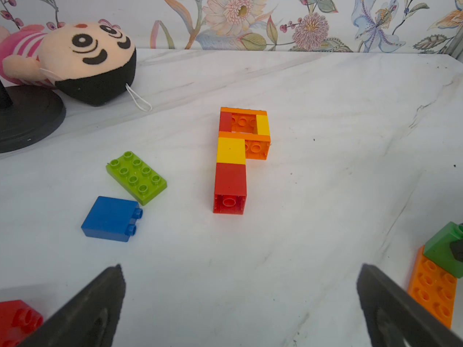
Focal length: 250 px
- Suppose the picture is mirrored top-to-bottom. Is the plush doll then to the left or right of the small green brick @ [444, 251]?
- left
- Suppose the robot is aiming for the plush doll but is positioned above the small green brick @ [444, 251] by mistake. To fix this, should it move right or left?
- left
